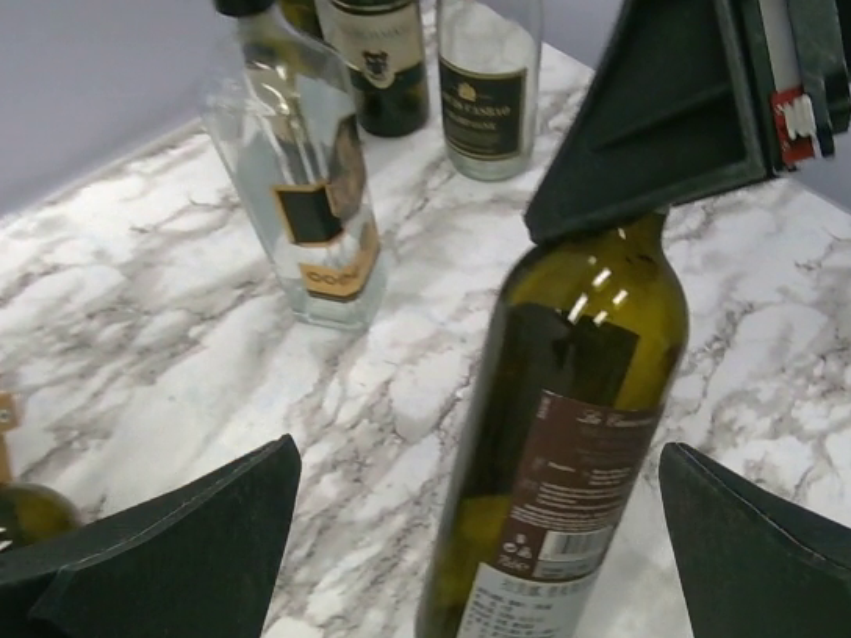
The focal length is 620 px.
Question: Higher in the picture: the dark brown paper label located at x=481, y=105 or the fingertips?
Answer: The dark brown paper label located at x=481, y=105

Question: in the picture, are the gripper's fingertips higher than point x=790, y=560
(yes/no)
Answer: Yes

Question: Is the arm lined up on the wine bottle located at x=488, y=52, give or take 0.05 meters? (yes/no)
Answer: No

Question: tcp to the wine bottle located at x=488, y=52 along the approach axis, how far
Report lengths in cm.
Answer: 39.3 centimeters

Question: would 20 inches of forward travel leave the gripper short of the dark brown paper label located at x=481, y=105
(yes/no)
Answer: No

